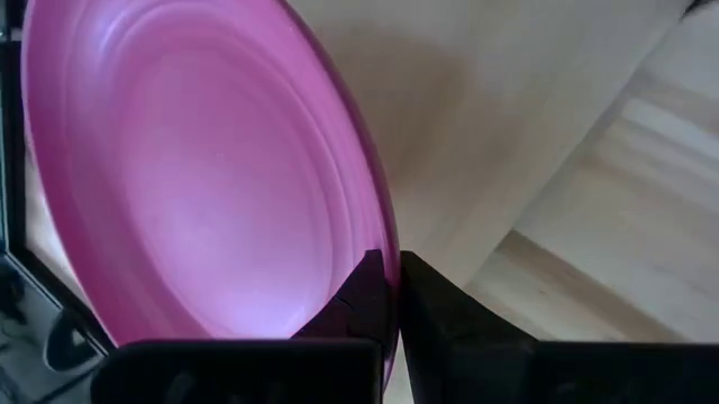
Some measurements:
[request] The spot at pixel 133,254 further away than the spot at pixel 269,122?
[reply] Yes
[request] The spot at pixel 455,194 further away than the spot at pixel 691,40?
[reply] Yes
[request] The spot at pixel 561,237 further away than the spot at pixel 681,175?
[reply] Yes
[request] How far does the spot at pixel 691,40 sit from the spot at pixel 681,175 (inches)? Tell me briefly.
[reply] About 2.2 in.
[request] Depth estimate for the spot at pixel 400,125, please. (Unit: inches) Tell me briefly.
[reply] About 8.0 in.
